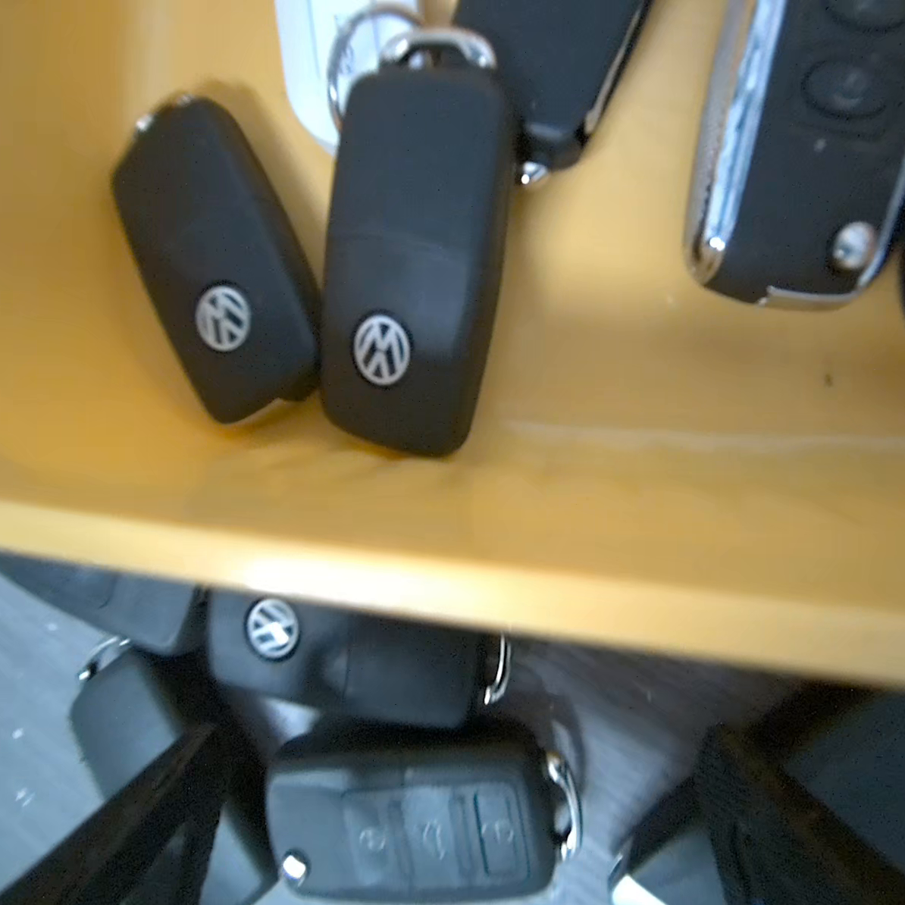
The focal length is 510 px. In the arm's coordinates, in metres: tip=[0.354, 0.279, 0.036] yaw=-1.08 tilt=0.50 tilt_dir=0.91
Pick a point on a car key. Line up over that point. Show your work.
Car key: pixel (423, 819)
Where the gripper would land: (489, 725)
Offset right in the image ~ -0.013 m
Offset up in the image ~ -0.017 m
Image right, in the arm's axes = (cos(yaw), sin(yaw)) = (cos(-1.08), sin(-1.08)) = (0.471, -0.882)
Image up, in the arm's axes = (-sin(yaw), cos(yaw)) = (0.882, 0.471)
Move = offset right * image right + offset up * image up = -0.013 * (0.471, -0.882) + (-0.017) * (0.882, 0.471) = (-0.021, 0.003) m
Target = tip + move = (0.354, 0.279) + (-0.021, 0.003) = (0.333, 0.282) m
Distance to move = sqrt((-0.021)**2 + 0.003**2) = 0.021 m
Lined up already (within 0.02 m)? 0.021 >= 0.02, so no
